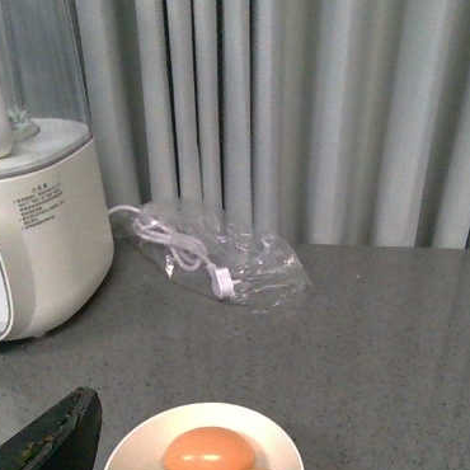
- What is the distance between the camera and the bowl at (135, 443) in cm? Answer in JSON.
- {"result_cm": 32.2}
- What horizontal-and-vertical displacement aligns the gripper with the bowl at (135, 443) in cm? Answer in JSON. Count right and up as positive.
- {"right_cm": -8.6, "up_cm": -17.6}
